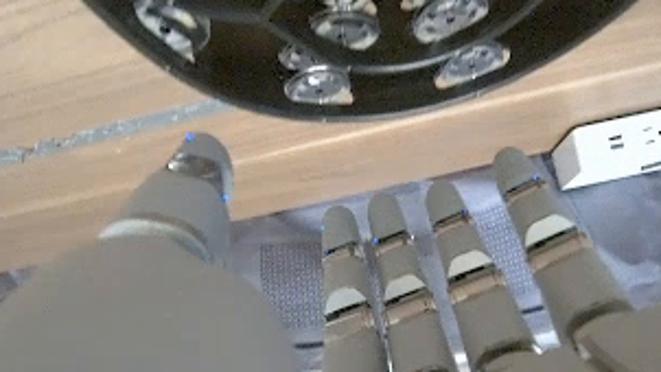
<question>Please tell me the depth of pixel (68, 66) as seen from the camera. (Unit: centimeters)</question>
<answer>28.2 cm</answer>
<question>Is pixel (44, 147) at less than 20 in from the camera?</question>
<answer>Yep</answer>
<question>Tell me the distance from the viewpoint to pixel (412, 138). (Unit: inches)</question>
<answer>18.2 in</answer>
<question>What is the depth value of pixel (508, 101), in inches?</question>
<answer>16.7 in</answer>
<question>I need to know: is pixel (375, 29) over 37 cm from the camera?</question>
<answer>Nope</answer>
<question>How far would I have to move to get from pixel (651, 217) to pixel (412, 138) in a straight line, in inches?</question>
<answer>11.5 in</answer>
